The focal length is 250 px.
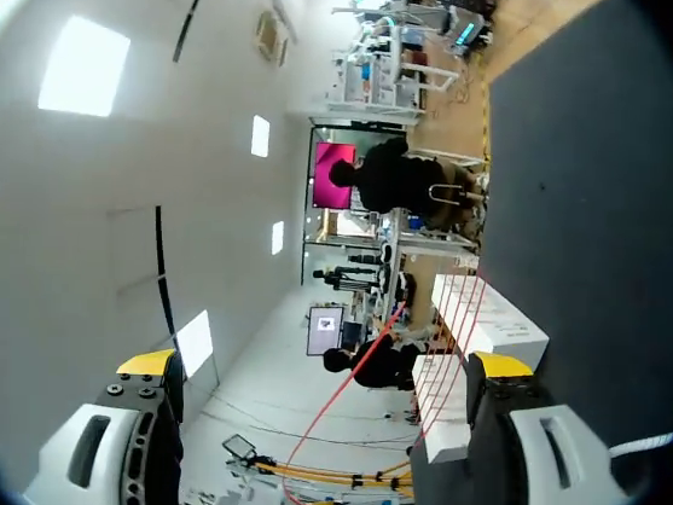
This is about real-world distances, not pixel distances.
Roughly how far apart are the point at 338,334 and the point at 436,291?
2.364 meters

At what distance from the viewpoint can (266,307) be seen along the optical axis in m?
4.716

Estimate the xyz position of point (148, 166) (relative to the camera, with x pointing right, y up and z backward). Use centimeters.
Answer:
(-143.4, 65.6, -146.9)

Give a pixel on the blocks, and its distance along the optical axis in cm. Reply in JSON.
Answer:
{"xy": [482, 319], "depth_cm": 32.4}

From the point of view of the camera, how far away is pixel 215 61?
187.7 centimetres

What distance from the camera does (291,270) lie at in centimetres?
618.0

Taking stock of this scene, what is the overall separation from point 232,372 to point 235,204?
2.367m

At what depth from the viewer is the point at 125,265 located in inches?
53.69

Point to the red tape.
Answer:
(373, 347)

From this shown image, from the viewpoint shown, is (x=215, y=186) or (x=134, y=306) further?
(x=215, y=186)

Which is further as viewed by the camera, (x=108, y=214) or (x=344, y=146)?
(x=344, y=146)

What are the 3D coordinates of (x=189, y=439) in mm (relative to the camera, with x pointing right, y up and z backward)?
(-1556, -2042, -1843)

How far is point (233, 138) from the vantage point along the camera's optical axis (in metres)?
2.739

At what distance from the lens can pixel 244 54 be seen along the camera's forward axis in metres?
2.374

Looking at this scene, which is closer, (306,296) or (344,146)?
(344,146)

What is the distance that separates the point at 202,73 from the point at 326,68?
298.2cm

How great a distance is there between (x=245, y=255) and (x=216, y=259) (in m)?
0.827

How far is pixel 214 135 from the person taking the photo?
2.309m

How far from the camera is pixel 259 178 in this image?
369.1 cm
